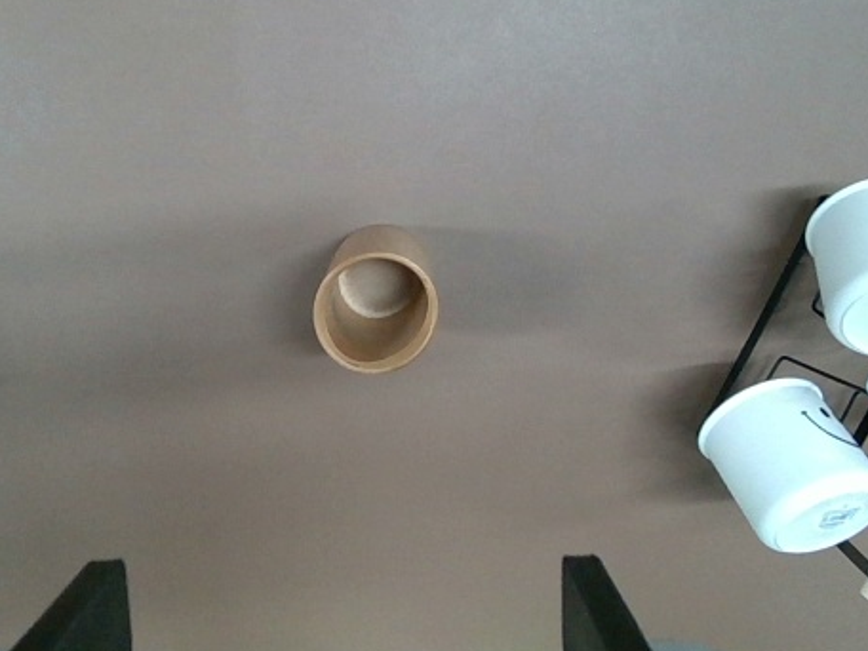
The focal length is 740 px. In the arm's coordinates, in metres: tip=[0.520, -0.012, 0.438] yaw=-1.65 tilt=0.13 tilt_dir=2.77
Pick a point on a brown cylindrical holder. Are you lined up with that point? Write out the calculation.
Brown cylindrical holder: pixel (377, 295)
Spot straight below the gripper: (397, 242)
Error right in the image ≈ -0.016 m
Error up in the image ≈ -0.040 m
Image right, in the arm's axes = (cos(yaw), sin(yaw)) = (cos(-1.65), sin(-1.65)) = (-0.079, -0.997)
Image up, in the arm's axes = (-sin(yaw), cos(yaw)) = (0.997, -0.079)
Move = error right * image right + error up * image up = -0.016 * (-0.079, -0.997) + (-0.040) * (0.997, -0.079) = (-0.039, 0.019) m
New position = tip + move = (0.520, -0.012) + (-0.039, 0.019) = (0.481, 0.007) m
Distance to move = sqrt((-0.039)^2 + 0.019^2) = 0.043 m
Lined up (within 0.02 m)? 0.043 >= 0.02, so no
